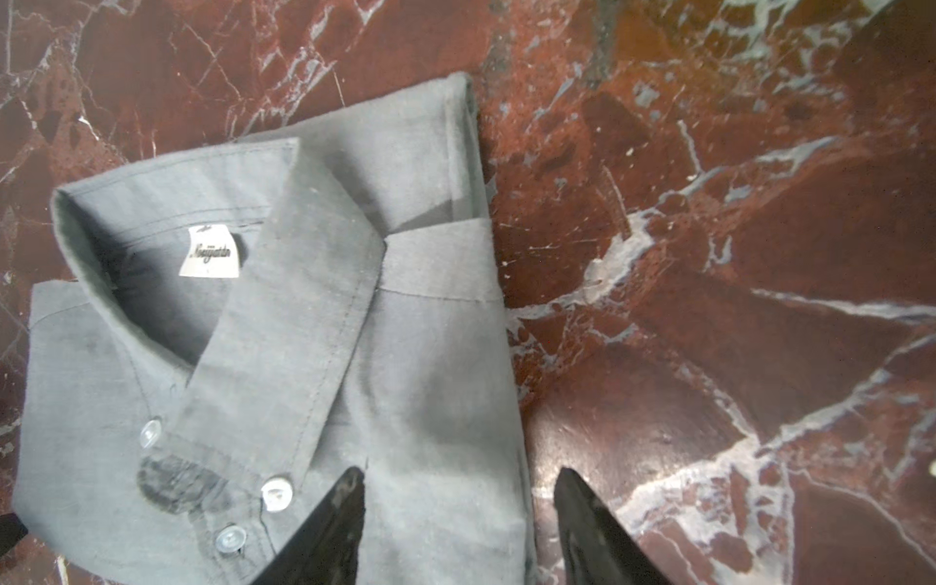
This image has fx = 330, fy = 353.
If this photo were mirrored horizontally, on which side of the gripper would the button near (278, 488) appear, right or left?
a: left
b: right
b
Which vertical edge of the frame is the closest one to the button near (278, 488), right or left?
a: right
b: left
b
